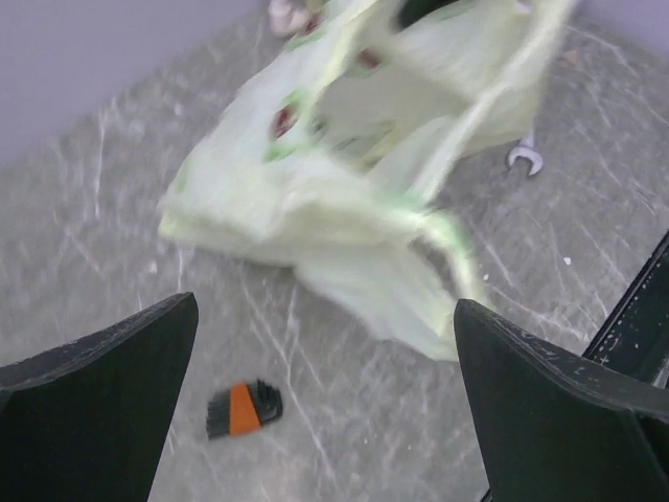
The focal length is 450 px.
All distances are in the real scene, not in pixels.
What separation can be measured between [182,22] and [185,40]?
28 mm

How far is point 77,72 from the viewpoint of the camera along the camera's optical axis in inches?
24.27

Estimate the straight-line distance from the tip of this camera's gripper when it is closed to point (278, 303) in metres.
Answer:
0.381

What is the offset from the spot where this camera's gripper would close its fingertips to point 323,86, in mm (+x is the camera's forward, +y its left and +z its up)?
(121, 3, 117)

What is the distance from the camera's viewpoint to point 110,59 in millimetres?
638

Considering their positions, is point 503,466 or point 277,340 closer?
point 503,466

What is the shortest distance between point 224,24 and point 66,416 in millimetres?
785

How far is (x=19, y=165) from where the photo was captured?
2.024ft

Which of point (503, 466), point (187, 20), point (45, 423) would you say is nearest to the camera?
point (45, 423)

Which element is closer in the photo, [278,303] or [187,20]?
[278,303]

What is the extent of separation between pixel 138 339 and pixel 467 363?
91 millimetres

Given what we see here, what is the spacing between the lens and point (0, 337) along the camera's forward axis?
50.8 centimetres

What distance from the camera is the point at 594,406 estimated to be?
0.220ft

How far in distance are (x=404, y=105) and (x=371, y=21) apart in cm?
7.1

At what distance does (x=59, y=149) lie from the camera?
2.064 ft

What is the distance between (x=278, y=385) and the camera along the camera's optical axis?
0.481 m

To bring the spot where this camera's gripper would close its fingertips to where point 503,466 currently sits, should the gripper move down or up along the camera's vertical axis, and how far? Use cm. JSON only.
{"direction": "down", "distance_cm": 3.2}

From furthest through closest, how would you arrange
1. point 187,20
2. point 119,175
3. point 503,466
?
point 187,20 > point 119,175 > point 503,466

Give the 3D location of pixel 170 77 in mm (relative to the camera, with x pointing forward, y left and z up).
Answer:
(691, 249, 264)

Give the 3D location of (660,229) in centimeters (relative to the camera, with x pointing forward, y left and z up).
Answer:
(56.5, -41.8, 2.8)

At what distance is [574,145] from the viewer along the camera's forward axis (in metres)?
0.627

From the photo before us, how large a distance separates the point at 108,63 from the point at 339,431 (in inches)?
22.98

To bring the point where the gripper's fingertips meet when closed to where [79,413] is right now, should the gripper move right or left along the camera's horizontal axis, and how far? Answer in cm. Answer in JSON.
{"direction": "left", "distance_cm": 4.5}

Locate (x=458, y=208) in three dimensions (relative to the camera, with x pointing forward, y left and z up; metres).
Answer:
(0.581, -0.161, 0.055)

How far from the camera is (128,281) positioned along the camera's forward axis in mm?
538

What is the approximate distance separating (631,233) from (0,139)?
0.826 m
